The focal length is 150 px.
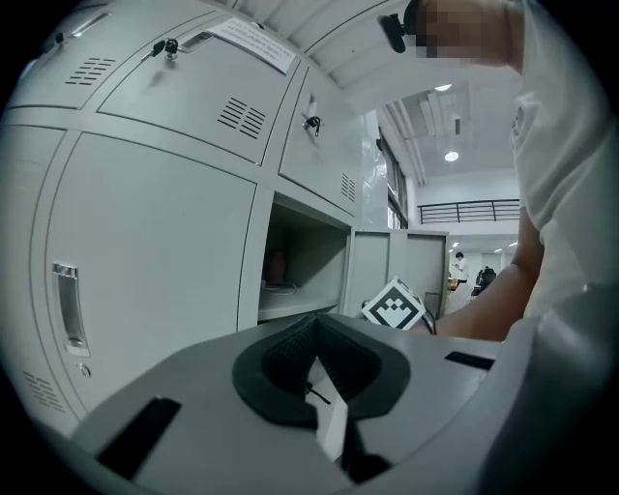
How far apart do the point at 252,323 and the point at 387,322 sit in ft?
0.633

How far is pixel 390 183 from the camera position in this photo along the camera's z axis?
128.34 inches

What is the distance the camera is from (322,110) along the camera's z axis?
30.6 cm

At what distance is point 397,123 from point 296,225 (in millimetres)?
4668

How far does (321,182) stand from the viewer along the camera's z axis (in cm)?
30.3

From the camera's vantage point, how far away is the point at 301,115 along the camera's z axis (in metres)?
0.257

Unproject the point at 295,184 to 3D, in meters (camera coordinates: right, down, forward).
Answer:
(-0.028, -0.113, 0.256)

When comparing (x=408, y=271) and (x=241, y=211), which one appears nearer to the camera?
(x=241, y=211)

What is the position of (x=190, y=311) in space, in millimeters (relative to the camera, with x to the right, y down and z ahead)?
(-147, 81, 139)

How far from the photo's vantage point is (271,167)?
8.61 inches

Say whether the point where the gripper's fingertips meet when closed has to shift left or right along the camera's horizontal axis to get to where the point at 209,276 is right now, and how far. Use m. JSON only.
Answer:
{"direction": "left", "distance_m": 0.134}

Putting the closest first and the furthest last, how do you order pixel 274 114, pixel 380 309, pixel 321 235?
pixel 380 309 → pixel 274 114 → pixel 321 235

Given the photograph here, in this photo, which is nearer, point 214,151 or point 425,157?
point 214,151

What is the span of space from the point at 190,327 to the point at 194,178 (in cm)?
18.5

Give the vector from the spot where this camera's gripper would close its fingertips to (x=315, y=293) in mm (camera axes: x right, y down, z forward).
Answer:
(9, 114, 383)

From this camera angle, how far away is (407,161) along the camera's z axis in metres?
3.942

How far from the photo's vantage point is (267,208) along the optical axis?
0.217 metres

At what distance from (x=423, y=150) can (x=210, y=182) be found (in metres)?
6.159

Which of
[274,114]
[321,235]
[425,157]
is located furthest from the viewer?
[425,157]

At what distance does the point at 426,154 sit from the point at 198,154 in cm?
634.5

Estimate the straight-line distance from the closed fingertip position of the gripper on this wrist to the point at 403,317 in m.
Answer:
0.137

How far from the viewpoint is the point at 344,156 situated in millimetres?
371

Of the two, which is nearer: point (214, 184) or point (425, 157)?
point (214, 184)

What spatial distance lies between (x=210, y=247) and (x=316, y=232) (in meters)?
0.418

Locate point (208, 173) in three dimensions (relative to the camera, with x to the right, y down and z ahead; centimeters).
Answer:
(-13.2, -9.3, 15.4)

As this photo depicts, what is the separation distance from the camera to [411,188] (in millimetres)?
4601

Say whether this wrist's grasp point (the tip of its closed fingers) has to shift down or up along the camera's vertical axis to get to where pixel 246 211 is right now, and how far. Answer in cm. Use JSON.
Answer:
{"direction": "up", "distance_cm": 10.2}
